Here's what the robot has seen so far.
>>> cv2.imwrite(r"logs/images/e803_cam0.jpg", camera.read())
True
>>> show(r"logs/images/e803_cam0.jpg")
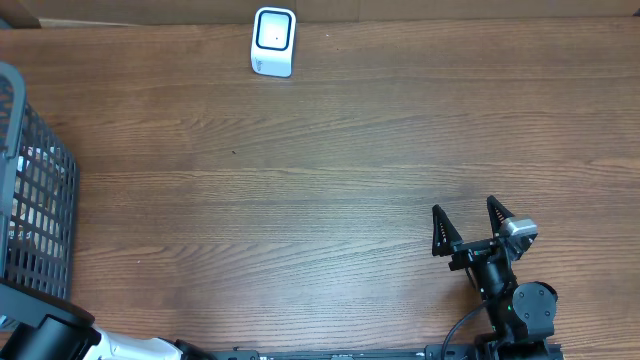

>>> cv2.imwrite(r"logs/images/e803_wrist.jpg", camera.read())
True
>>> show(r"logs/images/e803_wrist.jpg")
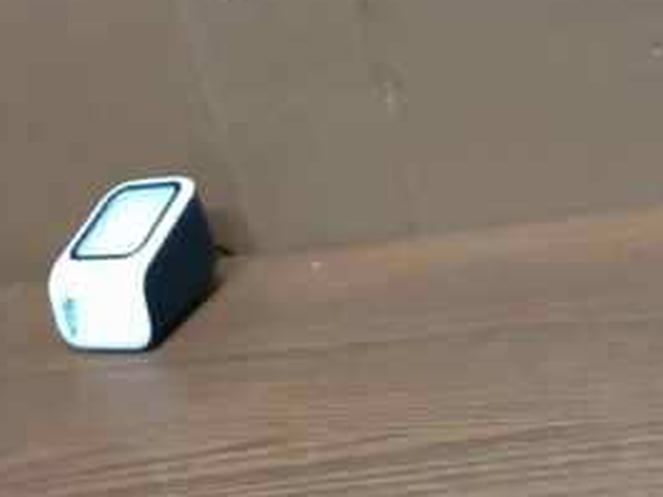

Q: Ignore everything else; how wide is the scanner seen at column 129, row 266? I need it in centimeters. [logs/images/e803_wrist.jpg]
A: 14.3 cm
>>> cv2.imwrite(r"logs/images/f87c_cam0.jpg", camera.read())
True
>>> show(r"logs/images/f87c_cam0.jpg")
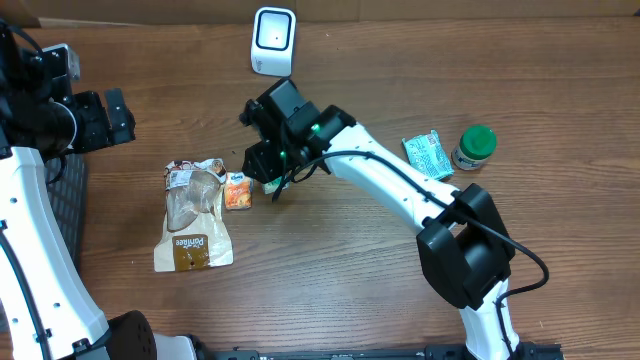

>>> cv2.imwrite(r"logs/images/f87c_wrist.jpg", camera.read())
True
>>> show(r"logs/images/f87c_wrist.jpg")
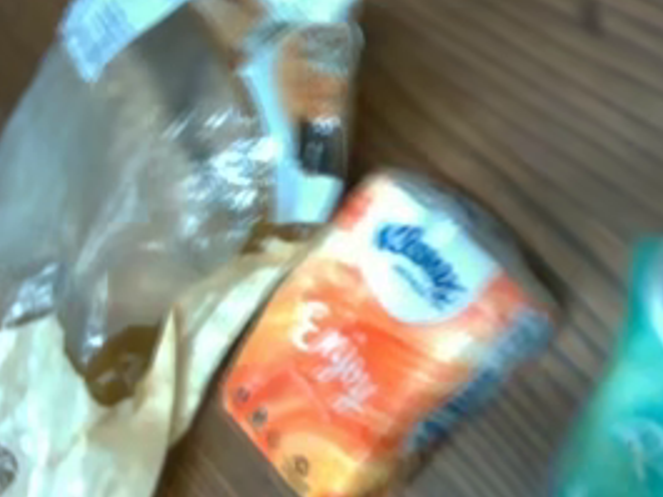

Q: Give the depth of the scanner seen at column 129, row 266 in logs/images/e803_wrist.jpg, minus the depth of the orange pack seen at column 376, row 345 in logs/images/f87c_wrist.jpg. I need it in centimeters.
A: 38.3 cm
